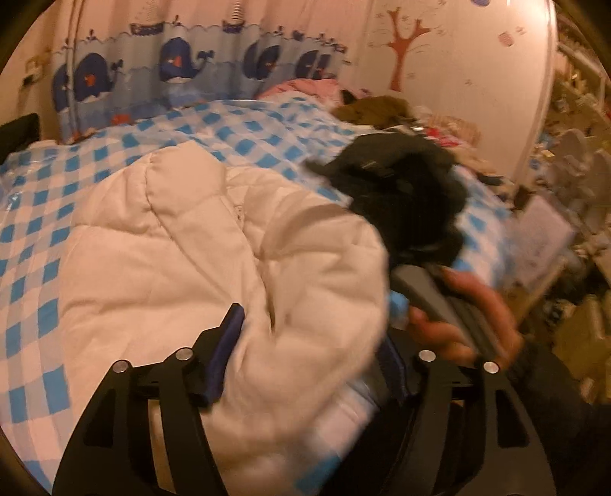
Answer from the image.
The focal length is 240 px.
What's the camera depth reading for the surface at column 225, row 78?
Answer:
86.6 cm
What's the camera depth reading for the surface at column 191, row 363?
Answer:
7.0 cm
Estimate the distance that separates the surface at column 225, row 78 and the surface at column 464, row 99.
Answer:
132.8 cm
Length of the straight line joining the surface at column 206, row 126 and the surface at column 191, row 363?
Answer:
80.0 cm
